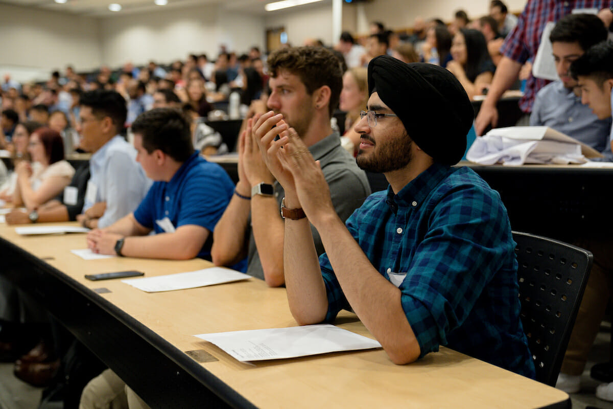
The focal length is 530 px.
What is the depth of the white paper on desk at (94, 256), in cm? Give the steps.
Edge pixels: (70, 251), (115, 256)
Actual size: about 18.1 cm
Size in the image = sqrt((115 - 70)^2 + (256 - 251)^2) = 45 px
Depth = focal length * actual size / size in the image = 530 * 18.1 / 45 = 213.2 cm
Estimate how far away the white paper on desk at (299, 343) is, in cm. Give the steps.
Edge pixels: (195, 335), (380, 347)
Actual size: about 37.4 cm
Size in the image = sqrt((380 - 195)^2 + (347 - 335)^2) = 185 px
Depth = focal length * actual size / size in the image = 530 * 37.4 / 185 = 107.1 cm
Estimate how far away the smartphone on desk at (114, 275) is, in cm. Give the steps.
Edge pixels: (85, 278), (143, 273)
Actual size: about 19.4 cm
Size in the image = sqrt((143 - 85)^2 + (278 - 273)^2) = 58 px
Depth = focal length * actual size / size in the image = 530 * 19.4 / 58 = 177.3 cm
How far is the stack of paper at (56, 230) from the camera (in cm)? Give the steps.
Edge pixels: (15, 231), (87, 228)
Actual size: about 37.2 cm
Size in the image = sqrt((87 - 15)^2 + (231 - 228)^2) = 72 px
Depth = focal length * actual size / size in the image = 530 * 37.2 / 72 = 273.8 cm
